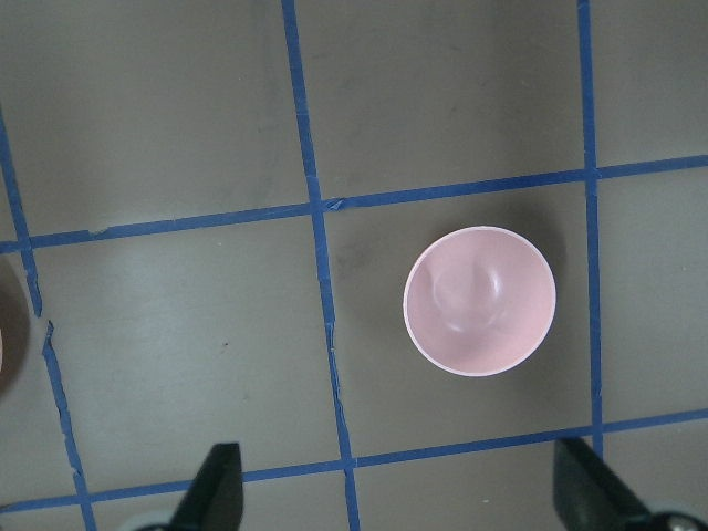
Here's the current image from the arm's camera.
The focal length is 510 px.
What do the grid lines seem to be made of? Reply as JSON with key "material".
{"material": "tape"}
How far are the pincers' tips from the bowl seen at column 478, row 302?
0.305 meters
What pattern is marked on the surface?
A grid of blue lines
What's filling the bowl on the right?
Nothing, that bowl is empty.
